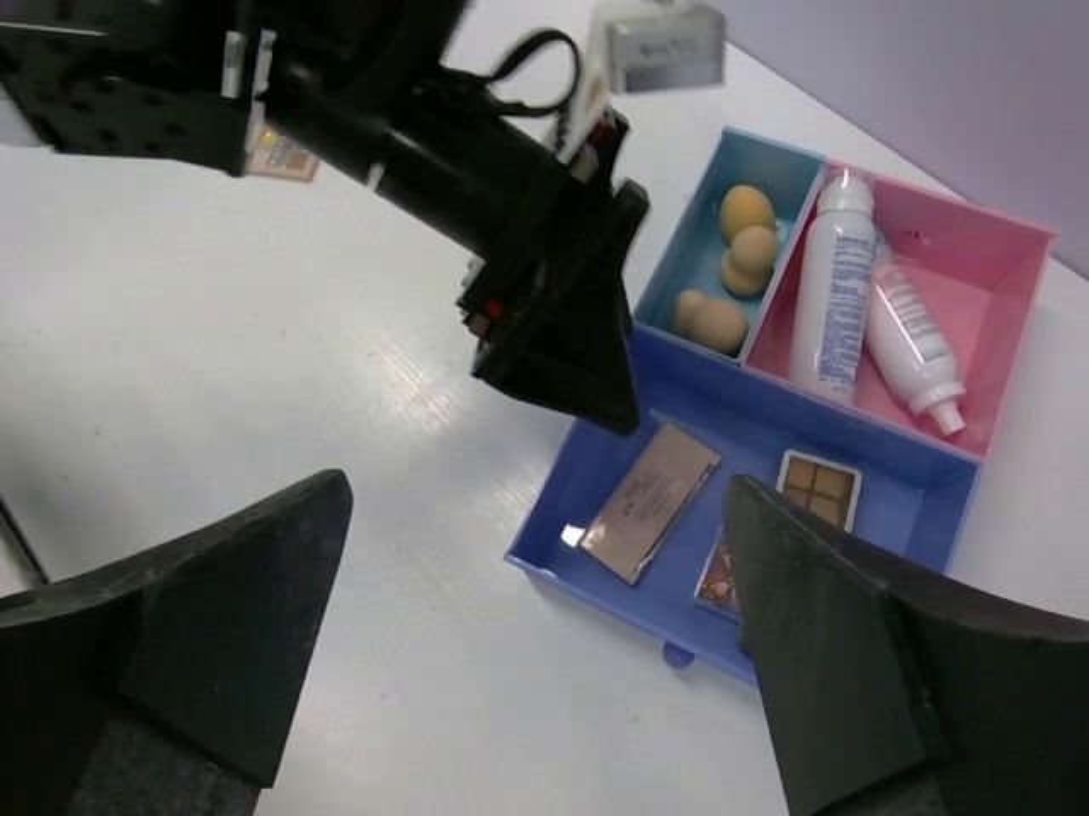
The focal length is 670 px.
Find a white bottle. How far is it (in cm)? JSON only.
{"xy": [838, 267], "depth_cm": 42.0}
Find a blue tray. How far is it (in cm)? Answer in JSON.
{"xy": [735, 408], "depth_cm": 46.0}
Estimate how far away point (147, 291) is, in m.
0.557
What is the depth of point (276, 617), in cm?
11.4
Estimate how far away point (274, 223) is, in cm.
56.8
